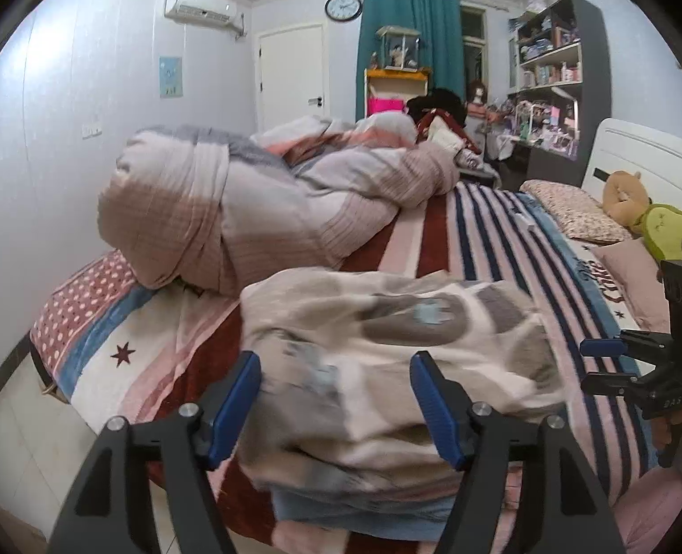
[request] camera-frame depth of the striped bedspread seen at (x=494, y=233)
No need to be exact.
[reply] 745mm.
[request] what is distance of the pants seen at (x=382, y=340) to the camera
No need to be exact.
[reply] 200mm.
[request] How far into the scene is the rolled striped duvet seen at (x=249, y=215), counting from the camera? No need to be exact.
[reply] 399mm.
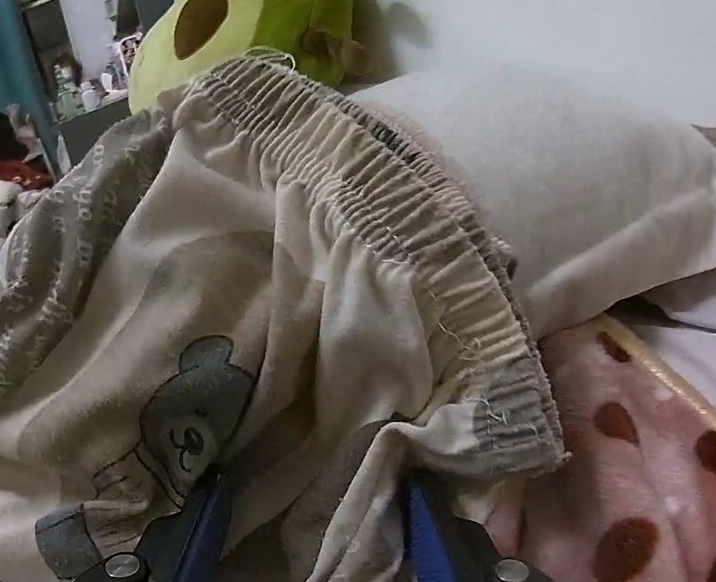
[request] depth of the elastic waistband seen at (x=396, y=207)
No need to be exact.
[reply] 112mm.
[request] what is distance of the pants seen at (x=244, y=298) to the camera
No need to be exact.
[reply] 110mm.
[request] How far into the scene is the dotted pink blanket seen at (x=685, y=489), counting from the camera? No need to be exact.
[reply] 106mm.
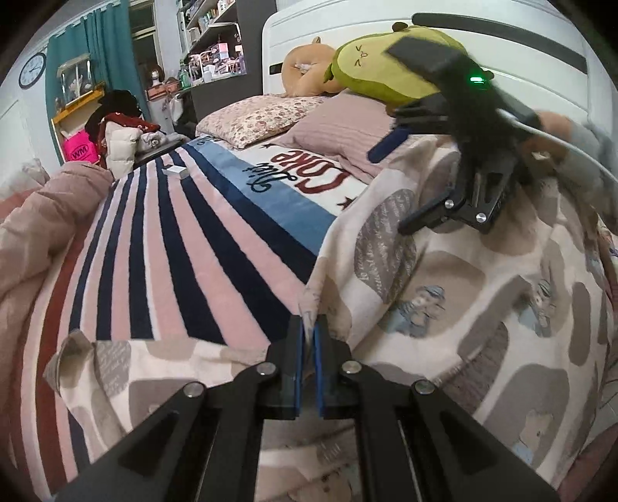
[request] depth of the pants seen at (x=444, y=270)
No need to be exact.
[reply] 195mm.
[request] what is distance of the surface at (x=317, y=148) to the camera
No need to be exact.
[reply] 474mm.
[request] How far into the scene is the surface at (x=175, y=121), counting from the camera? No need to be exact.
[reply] 1184mm.
